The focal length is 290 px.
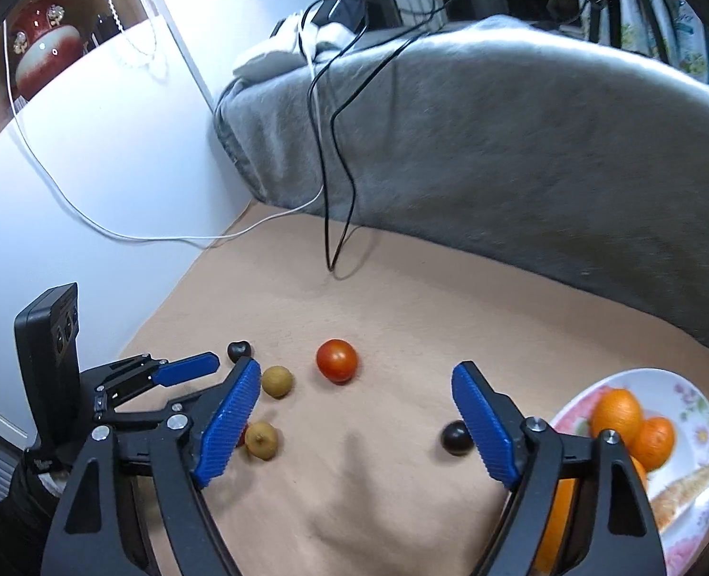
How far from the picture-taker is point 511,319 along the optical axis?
0.20 metres

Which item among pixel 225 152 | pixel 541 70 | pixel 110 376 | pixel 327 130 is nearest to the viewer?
pixel 541 70

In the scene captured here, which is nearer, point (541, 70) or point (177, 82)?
point (541, 70)

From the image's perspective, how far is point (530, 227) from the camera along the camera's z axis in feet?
0.64

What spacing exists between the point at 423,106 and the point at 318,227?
0.709 feet

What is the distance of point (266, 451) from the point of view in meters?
0.18

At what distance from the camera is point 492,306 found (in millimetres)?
217

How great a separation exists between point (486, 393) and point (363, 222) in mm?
269

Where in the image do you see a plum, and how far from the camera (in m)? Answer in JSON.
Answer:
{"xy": [456, 438], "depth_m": 0.149}

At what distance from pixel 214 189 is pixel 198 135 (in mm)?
91

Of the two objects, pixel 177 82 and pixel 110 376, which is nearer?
pixel 110 376

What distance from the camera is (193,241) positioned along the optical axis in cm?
39.9

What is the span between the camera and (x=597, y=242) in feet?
0.52

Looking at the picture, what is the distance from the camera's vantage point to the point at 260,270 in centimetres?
34.2

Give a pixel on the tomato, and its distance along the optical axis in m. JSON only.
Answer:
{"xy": [336, 360], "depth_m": 0.207}

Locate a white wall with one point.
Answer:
[90,200]

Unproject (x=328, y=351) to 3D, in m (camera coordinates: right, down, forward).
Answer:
(-0.019, 0.047, 0.212)

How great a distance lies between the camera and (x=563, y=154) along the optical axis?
13.4 cm

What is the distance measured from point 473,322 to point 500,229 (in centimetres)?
8.1

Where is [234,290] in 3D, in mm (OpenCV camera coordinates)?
(-145, 3, 334)
